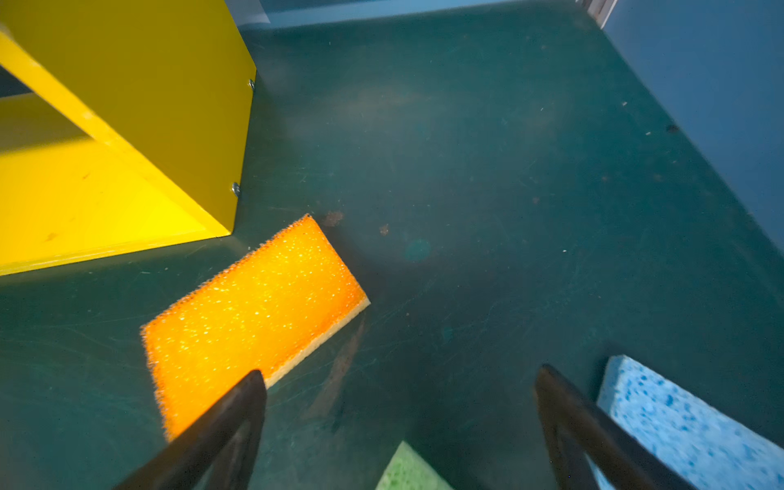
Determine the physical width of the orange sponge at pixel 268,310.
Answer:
Around 7.1 cm across.
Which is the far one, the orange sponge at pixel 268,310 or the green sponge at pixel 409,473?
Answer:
The orange sponge is deeper.
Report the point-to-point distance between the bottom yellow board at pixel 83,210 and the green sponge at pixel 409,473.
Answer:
Estimated: 29.1 cm.
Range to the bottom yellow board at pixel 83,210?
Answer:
I'd say 21.4 cm.
